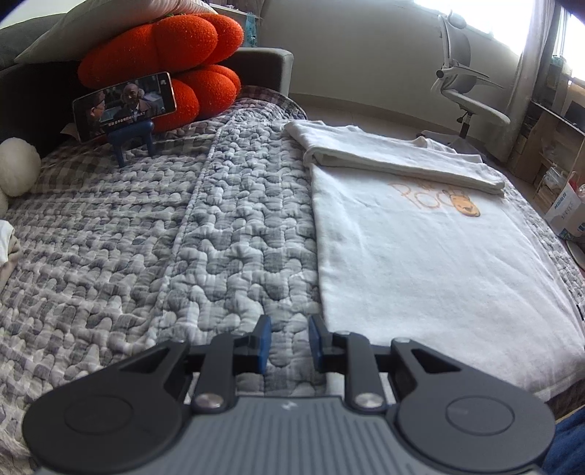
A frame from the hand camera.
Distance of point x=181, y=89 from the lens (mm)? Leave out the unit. 400
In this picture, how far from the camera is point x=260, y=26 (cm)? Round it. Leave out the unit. 152
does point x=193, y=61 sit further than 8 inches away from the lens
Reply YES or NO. YES.
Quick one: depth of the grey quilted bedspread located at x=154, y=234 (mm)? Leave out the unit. 256
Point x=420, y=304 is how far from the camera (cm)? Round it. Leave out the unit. 20
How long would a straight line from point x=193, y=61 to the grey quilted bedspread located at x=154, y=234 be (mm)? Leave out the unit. 379
